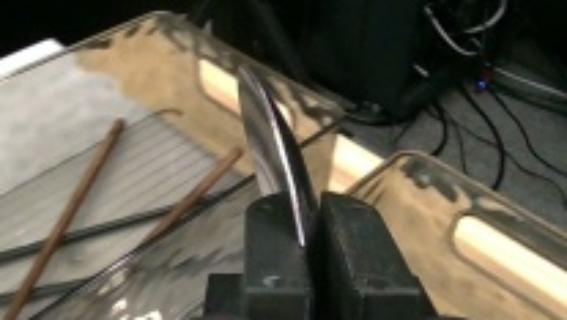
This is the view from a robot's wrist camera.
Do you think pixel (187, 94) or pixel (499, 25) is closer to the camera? The closer one is pixel (187, 94).
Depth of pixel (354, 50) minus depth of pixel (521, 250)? 1.17 meters more distance.
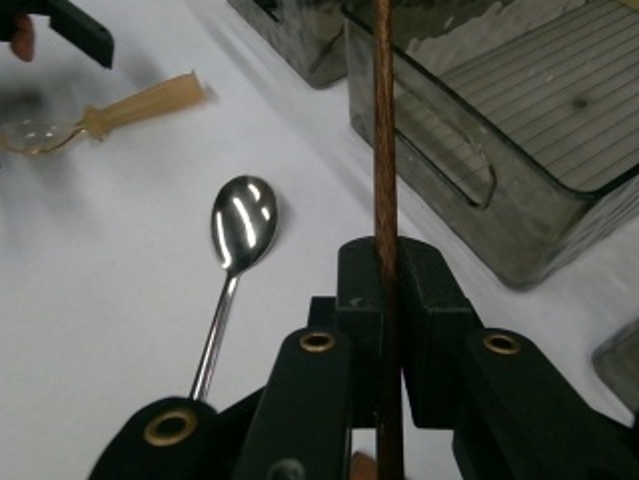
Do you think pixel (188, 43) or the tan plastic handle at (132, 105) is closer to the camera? The closer one is the tan plastic handle at (132, 105).
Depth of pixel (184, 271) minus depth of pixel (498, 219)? 0.05 meters more distance.
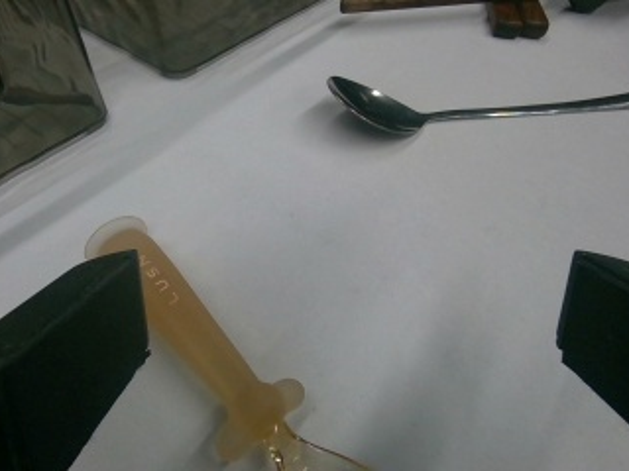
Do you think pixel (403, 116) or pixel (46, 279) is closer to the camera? The closer one is pixel (46, 279).
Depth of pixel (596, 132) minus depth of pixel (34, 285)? 0.07 meters more distance.
